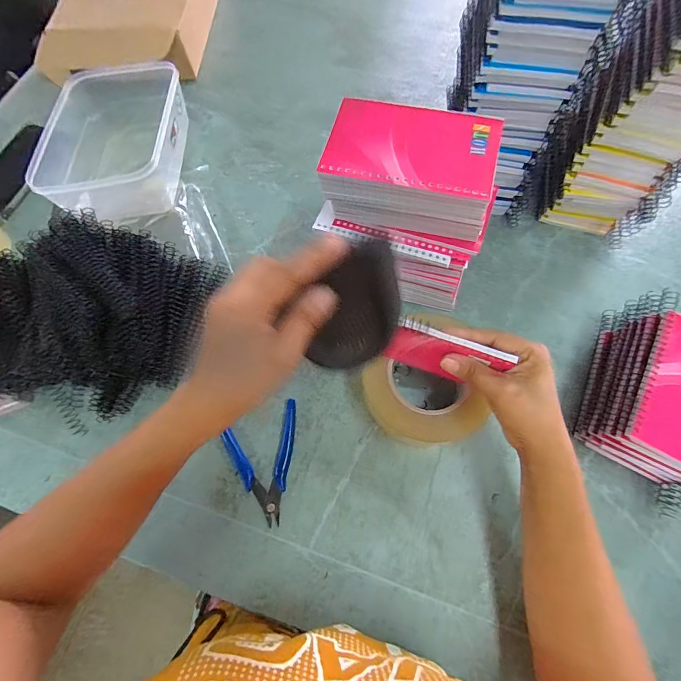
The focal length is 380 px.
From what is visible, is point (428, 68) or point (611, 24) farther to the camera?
point (428, 68)

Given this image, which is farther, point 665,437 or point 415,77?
point 415,77

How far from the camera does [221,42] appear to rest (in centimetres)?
68.0

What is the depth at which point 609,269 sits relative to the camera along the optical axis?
1.511 ft

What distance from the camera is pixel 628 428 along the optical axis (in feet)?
1.037

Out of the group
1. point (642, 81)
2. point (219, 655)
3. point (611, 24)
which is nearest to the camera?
point (219, 655)

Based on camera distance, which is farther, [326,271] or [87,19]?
[87,19]

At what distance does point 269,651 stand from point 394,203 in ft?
1.066

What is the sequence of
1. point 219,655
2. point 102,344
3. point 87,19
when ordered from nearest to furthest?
point 219,655 → point 102,344 → point 87,19

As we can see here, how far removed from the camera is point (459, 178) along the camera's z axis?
0.280 metres

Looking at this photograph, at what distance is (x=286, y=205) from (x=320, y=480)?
35.9 cm

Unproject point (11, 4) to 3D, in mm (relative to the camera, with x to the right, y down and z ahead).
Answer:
(-805, -821, 931)

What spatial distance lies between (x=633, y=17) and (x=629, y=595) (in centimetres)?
48.7

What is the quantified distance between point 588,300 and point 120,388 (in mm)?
550

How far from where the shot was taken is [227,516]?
38.2cm

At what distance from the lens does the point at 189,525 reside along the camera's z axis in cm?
37.8

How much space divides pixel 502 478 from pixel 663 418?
0.480 feet

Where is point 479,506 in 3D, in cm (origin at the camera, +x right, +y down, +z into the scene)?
(13.8, 16.5, 37.4)

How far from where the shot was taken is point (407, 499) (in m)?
0.379

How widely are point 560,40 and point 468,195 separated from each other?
6.68 inches

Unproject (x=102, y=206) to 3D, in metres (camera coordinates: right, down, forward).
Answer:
(-0.337, -0.189, 0.537)

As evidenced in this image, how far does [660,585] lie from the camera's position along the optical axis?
1.129 feet

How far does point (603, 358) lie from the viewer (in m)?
0.404
